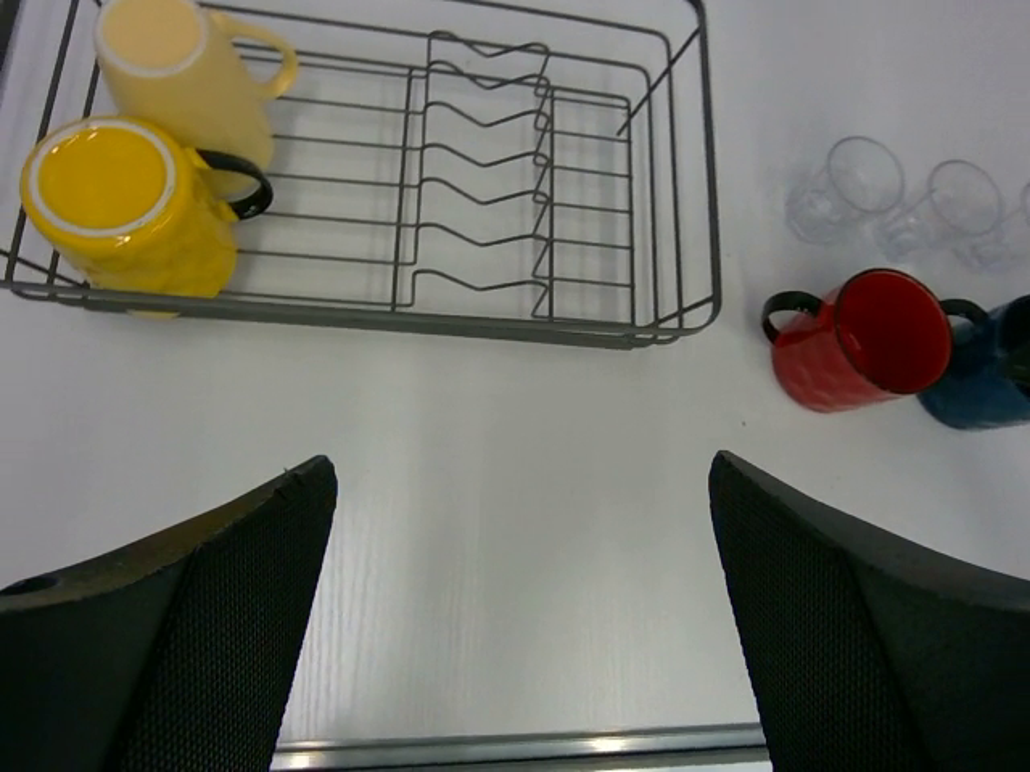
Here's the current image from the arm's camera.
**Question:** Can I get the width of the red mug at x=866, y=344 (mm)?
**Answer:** 87 mm

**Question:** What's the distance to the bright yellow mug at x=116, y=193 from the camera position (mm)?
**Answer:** 324 mm

